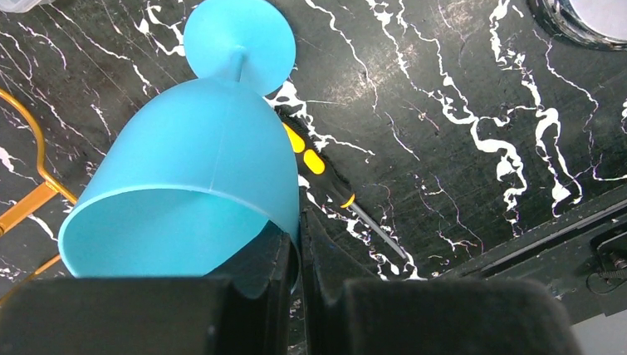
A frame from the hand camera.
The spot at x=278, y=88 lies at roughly 27.4 cm from the camera.
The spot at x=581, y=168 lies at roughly 31.5 cm from the camera.
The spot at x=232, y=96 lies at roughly 13.4 cm from the camera.
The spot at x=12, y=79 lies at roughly 26.4 cm from the camera.
